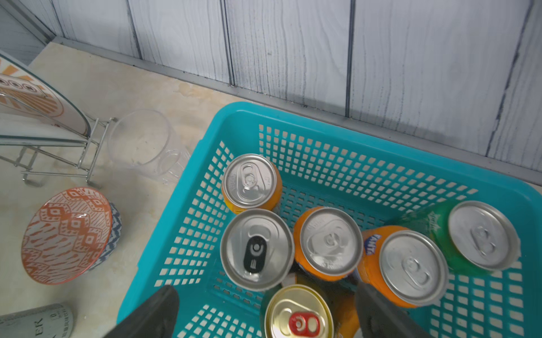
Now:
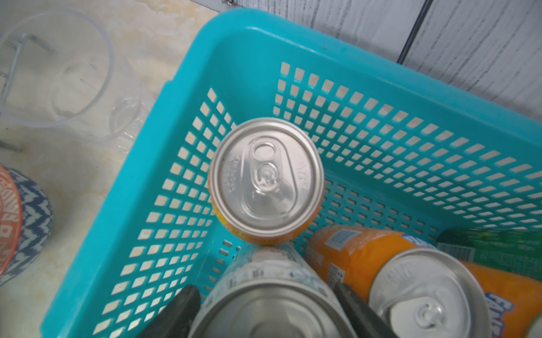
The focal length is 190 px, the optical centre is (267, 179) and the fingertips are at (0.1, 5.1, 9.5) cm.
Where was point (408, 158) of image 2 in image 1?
[343, 171]
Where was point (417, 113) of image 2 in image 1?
[334, 144]
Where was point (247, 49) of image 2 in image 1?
[239, 120]
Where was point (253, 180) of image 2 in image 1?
[243, 183]
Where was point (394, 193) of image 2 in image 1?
[346, 196]
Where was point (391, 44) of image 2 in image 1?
[337, 102]
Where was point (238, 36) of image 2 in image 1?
[234, 115]
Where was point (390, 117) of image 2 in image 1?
[322, 147]
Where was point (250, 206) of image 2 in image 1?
[243, 195]
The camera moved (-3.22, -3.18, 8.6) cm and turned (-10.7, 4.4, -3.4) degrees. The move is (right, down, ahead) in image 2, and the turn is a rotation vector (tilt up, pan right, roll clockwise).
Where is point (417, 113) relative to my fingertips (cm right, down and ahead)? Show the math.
Match in image 1: (334, 144)
Lens distortion: small
Corrected for the turn = (334, 144) rotated by (10.7, -4.4, 3.4) degrees = (324, 111)
Parallax in x = 324 - 417 = -93 px
Pixels from centre = 324 - 267 = 57 px
Depth = (focal length * move right - pixels from centre * move ahead) / parallax = (190 * (-3.22) - 57 * 8.6) / (-93) = (-611.8 - 490.2) / (-93) = -1102 / (-93) = 11.8 cm
Right of the camera: about 9.4 cm
Down from the camera: about -3.9 cm
From the fingertips = (right, down, depth) - fingertips = (9.4, -3.9, 11.8) - (0.1, 5.1, 9.5) = (9.3, -9.0, 2.3) cm
Between the fingers? no
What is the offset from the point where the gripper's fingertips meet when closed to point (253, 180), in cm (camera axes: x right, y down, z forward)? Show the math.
Match in image 1: (243, 183)
Lens distortion: small
Corrected for the turn = (243, 183) rotated by (10.7, -4.4, 3.4) degrees = (228, 145)
Parallax in y = 145 - 180 = -35 px
Pixels from centre = 145 - 179 = -34 px
Depth = (focal length * move down - pixels from centre * move ahead) / parallax = (190 * (-3.18) - (-34) * 8.6) / (-35) = (-604.2 - (-292.4)) / (-35) = -311.8 / (-35) = 8.9 cm
Right of the camera = (x - centre x) * depth / focal length = (253 - 267) * 8.9 / 190 = -0.7 cm
Down from the camera = (y - centre y) * depth / focal length = (180 - 179) * 8.9 / 190 = 0.0 cm
From the fingertips = (right, down, depth) - fingertips = (-0.7, 0.0, 8.9) - (0.1, 5.1, 9.5) = (-0.8, -5.1, -0.6) cm
Between the fingers? no
